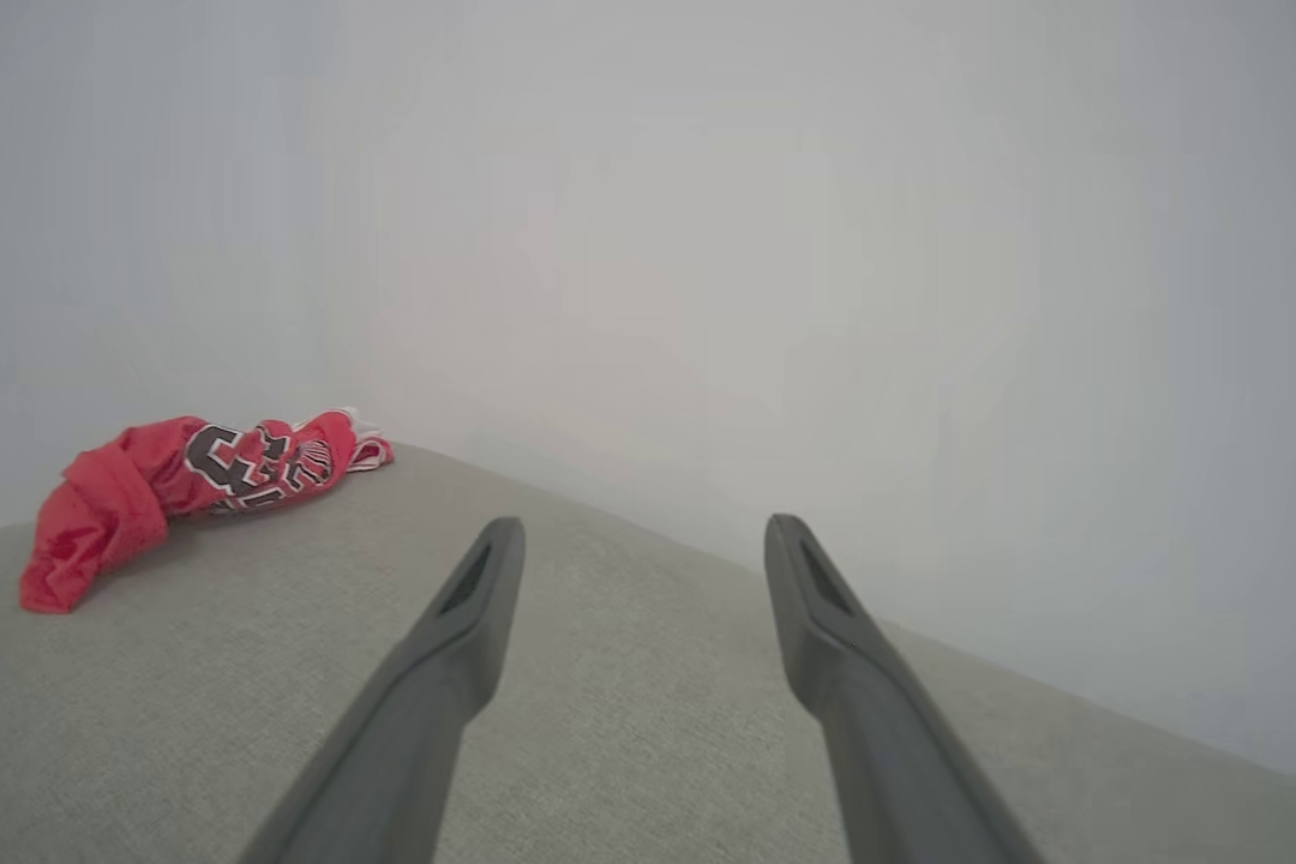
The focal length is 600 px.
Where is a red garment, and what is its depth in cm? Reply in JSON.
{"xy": [180, 466], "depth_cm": 40.1}
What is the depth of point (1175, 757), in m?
0.333
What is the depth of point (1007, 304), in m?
0.466
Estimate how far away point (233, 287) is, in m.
0.890
